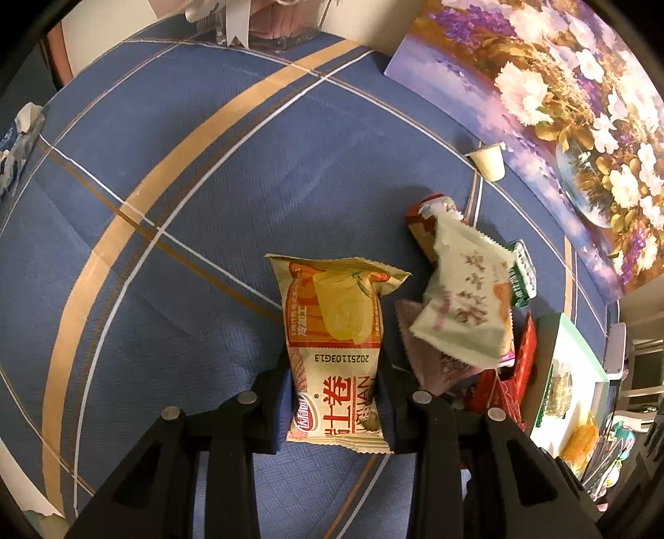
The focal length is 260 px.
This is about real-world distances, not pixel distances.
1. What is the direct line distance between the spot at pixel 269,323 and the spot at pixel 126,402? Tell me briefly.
Close to 11.0 cm.
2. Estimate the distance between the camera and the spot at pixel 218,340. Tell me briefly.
That's 13.2 cm.
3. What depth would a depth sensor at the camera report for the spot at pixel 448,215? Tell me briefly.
It's about 15.6 cm away.
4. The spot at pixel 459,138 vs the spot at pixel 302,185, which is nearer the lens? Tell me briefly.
The spot at pixel 302,185, I think.
